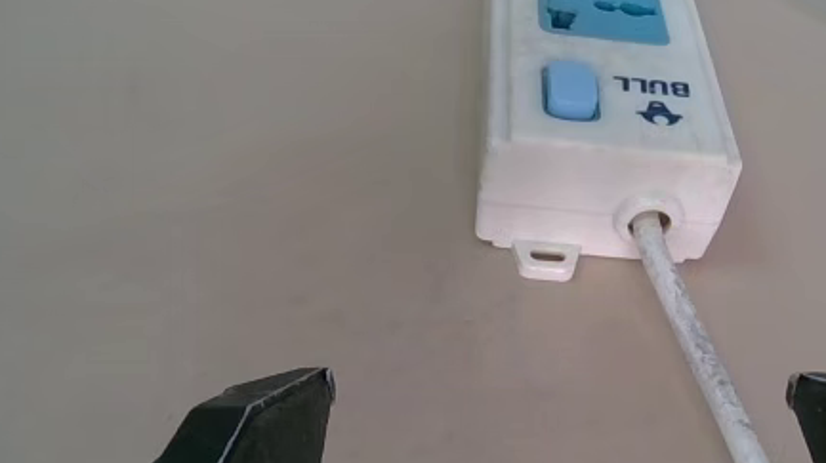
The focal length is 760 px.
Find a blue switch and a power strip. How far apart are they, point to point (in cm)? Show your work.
Blue switch: at (571, 82), depth ~ 17.8 cm
Power strip: at (609, 120), depth ~ 17.7 cm
Offset in the image plane ~ 1.3 cm
Depth offset = 17.8 - 17.7 = 0.1 cm
Distance = sqrt(offset in the image plane**2 + depth offset**2) = sqrt(1.3**2 + 0.1**2) = 1.3 cm
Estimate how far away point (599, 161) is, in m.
0.175
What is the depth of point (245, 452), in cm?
7.2
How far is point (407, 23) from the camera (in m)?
0.261
